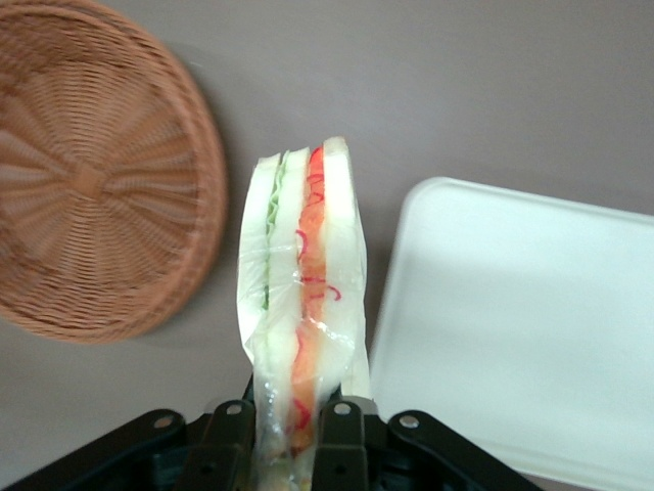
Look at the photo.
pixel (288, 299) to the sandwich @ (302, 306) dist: 7 mm
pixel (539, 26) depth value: 327 mm
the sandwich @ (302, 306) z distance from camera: 150 mm
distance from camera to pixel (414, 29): 337 mm
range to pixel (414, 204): 360 mm
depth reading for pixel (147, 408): 430 mm
